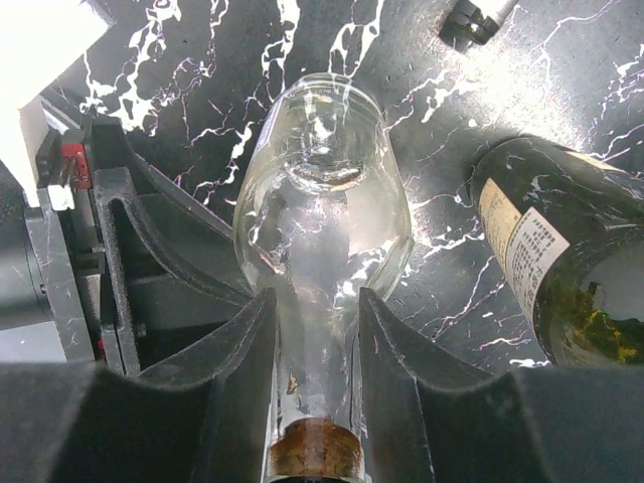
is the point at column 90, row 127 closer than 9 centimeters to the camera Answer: no
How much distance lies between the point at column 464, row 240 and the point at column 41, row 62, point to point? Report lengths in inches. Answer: Close to 11.5 inches.
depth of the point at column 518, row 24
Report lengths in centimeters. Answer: I'd say 25.9 centimeters.
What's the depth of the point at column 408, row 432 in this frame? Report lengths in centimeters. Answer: It's 6.8 centimeters away.
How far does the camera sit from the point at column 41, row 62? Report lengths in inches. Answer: About 5.0 inches.
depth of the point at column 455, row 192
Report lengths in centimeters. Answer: Somewhere near 31.0 centimeters.
